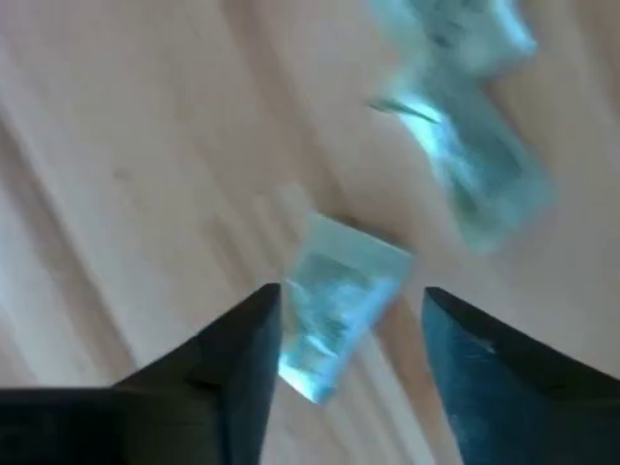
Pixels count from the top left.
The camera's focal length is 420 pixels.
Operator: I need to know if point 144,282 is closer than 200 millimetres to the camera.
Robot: Yep
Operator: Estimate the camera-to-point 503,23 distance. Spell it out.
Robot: One hundred nineteen millimetres
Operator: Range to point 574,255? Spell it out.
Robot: One hundred twenty-eight millimetres
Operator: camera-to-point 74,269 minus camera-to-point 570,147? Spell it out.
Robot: Thirty-three millimetres
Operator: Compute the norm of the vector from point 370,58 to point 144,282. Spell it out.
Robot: One hundred eight millimetres
